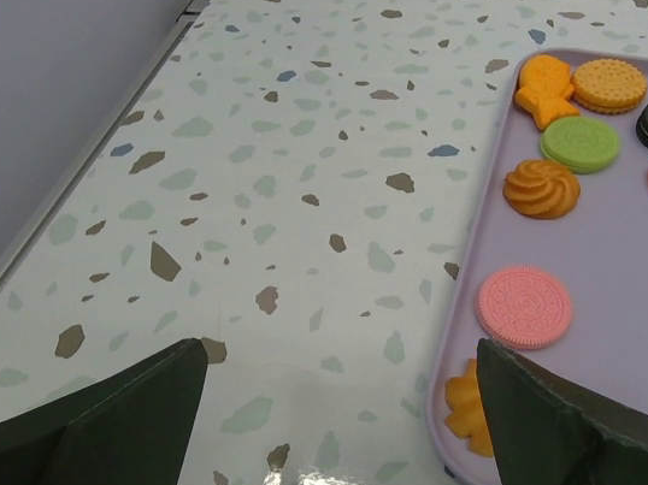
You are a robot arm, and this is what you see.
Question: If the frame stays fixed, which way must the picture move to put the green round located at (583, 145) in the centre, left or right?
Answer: left

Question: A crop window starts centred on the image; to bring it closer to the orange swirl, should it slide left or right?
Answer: right

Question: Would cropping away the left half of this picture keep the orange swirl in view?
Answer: yes

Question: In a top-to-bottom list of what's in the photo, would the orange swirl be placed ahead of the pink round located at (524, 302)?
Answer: yes

